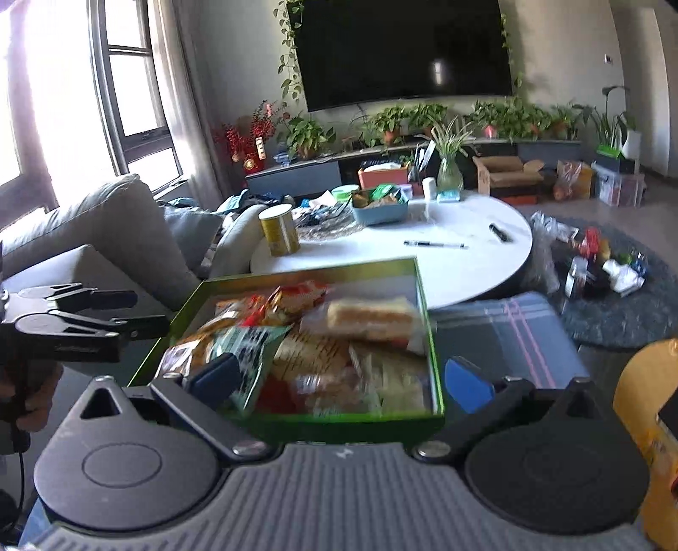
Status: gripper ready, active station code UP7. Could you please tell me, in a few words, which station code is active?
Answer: The active code is UP7.
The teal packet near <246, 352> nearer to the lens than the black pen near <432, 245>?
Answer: Yep.
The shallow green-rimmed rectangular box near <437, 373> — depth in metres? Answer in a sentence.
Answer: From the lens, the shallow green-rimmed rectangular box near <437, 373> is about 0.206 m away.
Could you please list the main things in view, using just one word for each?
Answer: Table, sofa, television, plants, box, packets, window, curtain
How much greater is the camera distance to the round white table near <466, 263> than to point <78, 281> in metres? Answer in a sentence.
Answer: How much farther the round white table near <466, 263> is than point <78, 281> from the camera: 0.310 m.
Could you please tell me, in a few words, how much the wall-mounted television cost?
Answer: Sorry, the photo can't show its price.
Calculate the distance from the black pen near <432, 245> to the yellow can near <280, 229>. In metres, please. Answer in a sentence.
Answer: The straight-line distance between the black pen near <432, 245> and the yellow can near <280, 229> is 0.379 m.
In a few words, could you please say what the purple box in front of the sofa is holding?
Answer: The box is green, and holds packets.
